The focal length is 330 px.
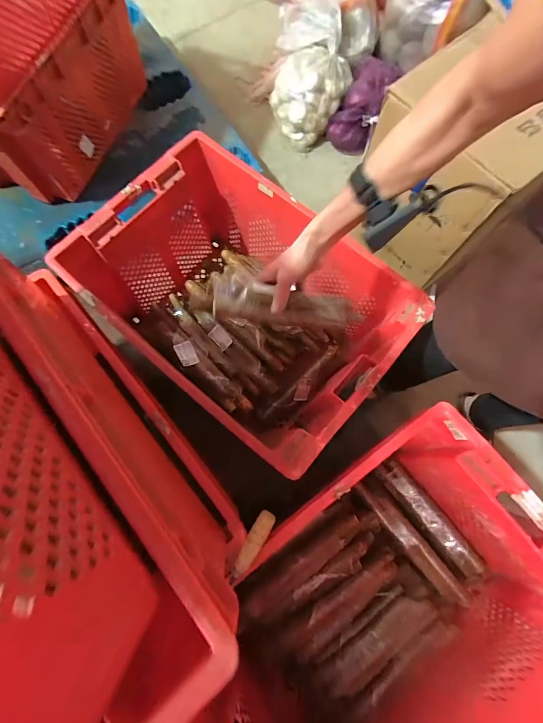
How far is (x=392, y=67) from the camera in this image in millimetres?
1173

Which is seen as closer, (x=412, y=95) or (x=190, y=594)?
(x=190, y=594)

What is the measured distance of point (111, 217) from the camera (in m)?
0.65

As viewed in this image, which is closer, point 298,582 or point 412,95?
point 298,582

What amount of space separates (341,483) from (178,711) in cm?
36.7

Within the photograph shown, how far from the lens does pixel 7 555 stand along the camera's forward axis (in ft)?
0.46

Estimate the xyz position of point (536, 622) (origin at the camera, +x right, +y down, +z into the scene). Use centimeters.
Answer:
(46.8, 46.2, 59.2)

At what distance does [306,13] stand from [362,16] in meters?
0.20

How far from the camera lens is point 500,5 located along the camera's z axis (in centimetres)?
81.4

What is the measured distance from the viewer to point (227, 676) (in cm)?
20.9

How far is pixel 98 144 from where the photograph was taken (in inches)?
40.87

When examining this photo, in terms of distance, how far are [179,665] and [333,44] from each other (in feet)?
5.48

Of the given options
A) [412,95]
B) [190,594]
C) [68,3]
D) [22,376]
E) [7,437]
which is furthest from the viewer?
[68,3]

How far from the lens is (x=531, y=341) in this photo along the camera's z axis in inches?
17.86

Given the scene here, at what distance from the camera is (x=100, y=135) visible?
1.03m

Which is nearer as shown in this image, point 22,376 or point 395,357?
point 22,376

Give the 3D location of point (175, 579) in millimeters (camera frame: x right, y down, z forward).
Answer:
(-66, 150, 225)

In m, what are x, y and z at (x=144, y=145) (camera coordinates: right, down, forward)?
(-0.430, -0.730, 1.128)

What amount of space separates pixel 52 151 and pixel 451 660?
148.0 cm

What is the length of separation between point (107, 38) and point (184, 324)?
2.993 feet

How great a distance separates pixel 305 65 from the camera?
118.5 centimetres

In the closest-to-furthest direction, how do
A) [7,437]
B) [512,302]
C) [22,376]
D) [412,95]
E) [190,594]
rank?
[7,437]
[190,594]
[22,376]
[512,302]
[412,95]

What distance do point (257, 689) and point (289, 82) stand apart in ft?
5.69
